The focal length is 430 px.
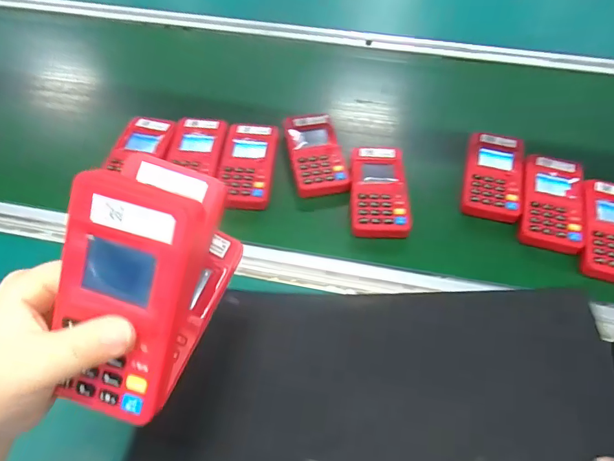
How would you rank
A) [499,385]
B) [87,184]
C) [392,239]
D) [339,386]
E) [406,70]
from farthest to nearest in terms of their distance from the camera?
[406,70]
[392,239]
[339,386]
[499,385]
[87,184]

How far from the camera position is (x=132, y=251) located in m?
0.203

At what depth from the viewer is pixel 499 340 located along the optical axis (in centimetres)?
34.3

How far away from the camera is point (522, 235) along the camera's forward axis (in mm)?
462

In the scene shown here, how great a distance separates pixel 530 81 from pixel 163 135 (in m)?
2.125

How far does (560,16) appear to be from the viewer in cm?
190.3

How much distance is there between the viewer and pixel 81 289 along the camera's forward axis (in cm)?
21.1

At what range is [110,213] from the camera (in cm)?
19.9

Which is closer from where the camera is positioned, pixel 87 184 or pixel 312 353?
pixel 87 184

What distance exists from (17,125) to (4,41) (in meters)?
0.350

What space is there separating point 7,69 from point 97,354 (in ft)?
6.216

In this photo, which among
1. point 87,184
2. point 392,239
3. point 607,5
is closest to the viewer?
point 87,184

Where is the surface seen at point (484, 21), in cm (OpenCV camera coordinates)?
(86.9, -102.1, 212.4)

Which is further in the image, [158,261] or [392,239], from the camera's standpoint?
[392,239]

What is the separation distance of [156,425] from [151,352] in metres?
0.150

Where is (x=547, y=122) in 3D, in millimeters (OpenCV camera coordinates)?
(1189, -533, 2154)

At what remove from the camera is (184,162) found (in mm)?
509

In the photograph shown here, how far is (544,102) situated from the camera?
2117mm

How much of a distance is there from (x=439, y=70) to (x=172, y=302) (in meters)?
2.501

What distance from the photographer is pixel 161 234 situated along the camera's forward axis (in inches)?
7.80

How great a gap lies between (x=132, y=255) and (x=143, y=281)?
1.4 centimetres

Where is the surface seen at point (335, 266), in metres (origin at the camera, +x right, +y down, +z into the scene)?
(0.028, 0.036, 0.433)

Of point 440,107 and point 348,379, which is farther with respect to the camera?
point 440,107
